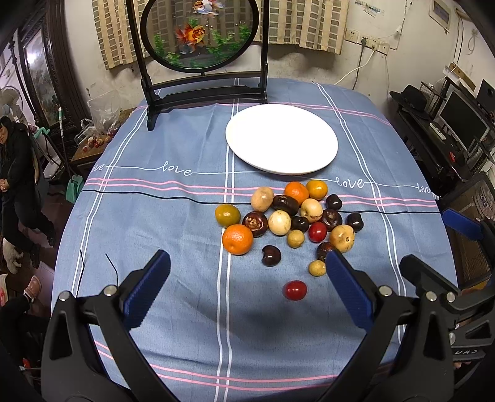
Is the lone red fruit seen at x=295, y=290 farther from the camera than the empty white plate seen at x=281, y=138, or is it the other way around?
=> empty white plate
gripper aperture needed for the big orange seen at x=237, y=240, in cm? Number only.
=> 4.6
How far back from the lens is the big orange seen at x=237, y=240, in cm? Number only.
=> 26.4
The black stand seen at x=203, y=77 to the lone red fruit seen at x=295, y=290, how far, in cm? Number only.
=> 54.0
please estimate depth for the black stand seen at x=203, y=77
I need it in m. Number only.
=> 0.446
